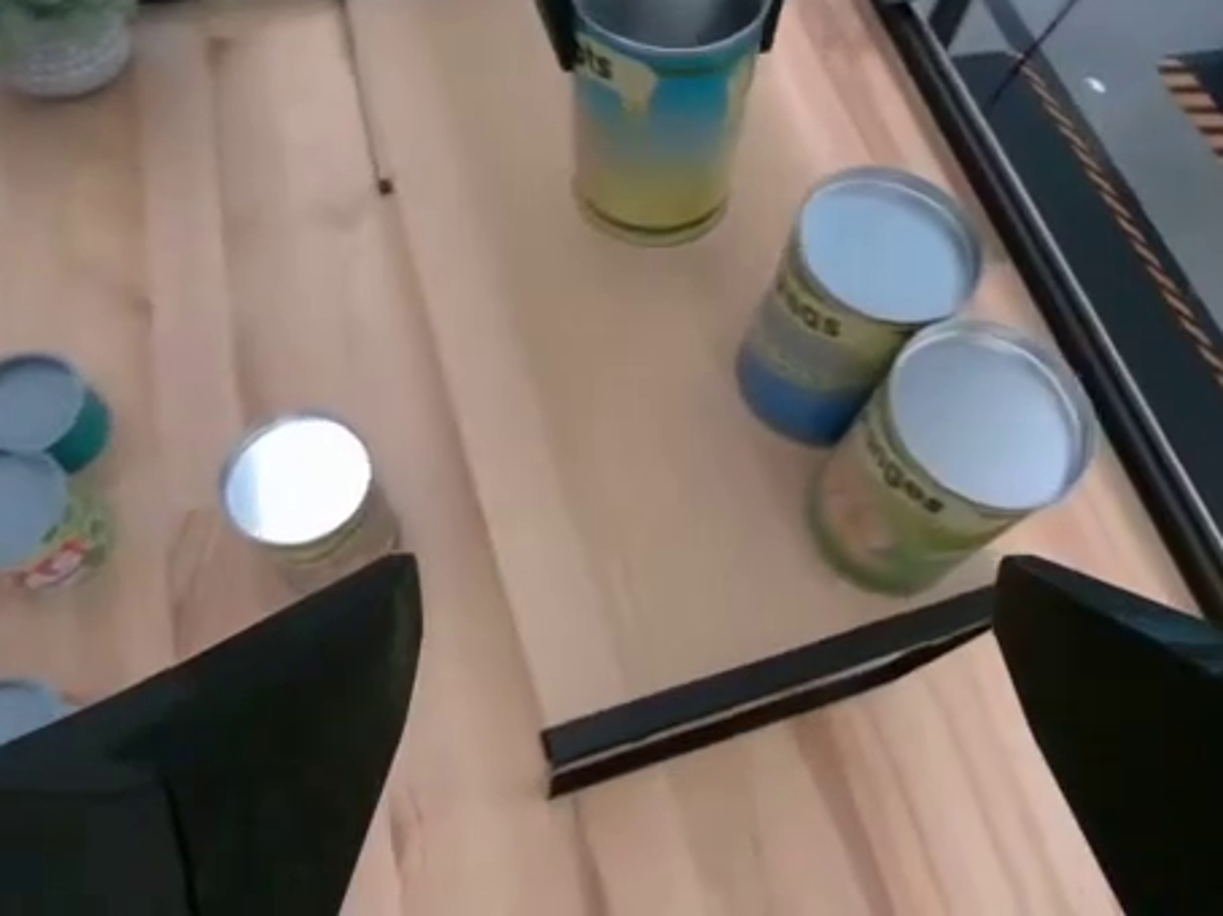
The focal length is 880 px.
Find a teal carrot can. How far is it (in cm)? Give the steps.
Pixel: (674, 1)
Edges: (575, 95), (744, 95)
Size in the image = 744 − 575 = 169 px
Physical size ≈ 5.9 cm
Distance = focal length × physical size ÷ size in the image = 880 × 5.9 ÷ 169 = 30.7 cm
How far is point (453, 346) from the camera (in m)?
0.38
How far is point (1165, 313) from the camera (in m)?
1.68
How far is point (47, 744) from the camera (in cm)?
6.1
